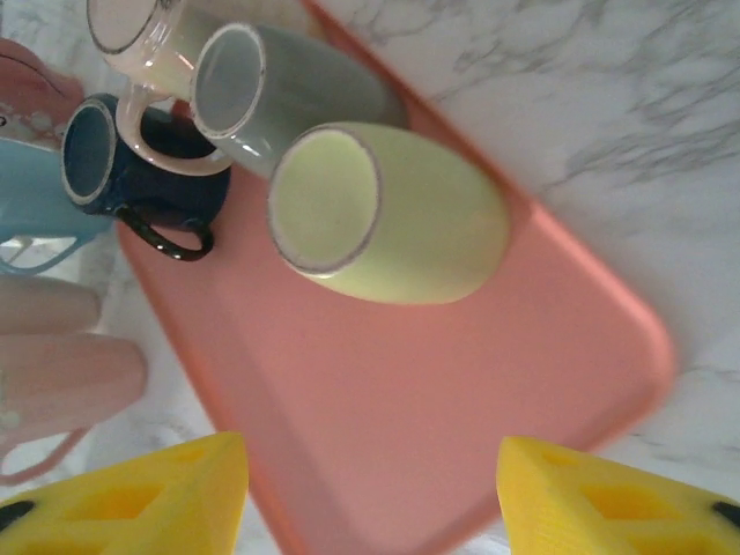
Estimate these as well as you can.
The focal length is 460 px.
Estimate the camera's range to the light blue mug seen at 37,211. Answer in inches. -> 15.0 in.
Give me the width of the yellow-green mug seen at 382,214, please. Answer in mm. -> 70 mm.
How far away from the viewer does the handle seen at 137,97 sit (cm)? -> 25.4 cm.
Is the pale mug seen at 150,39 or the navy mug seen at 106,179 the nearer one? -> The pale mug.
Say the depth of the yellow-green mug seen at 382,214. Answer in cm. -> 15.8 cm.
